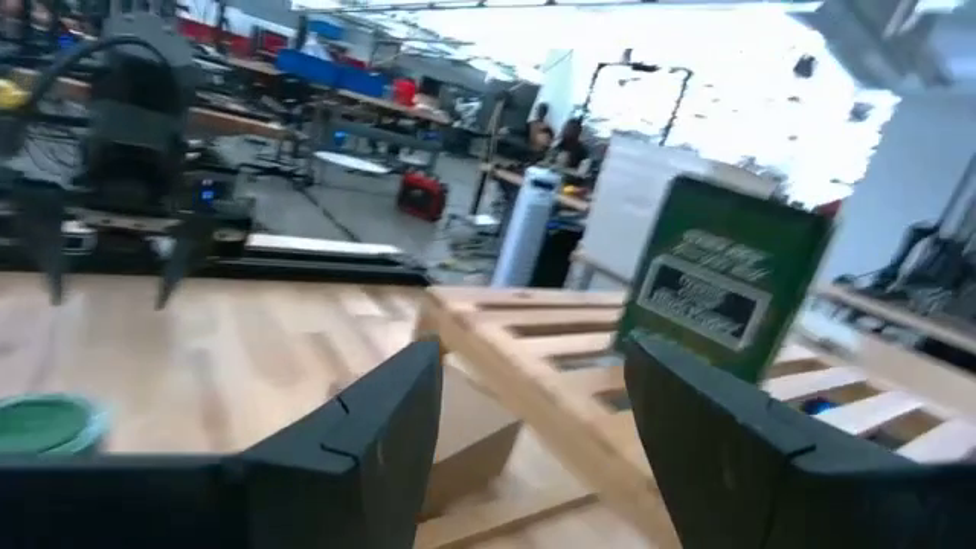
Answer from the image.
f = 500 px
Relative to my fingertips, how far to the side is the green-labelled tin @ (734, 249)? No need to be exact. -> 8 cm to the right.
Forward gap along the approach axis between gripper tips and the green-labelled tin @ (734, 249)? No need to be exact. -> 8 cm.
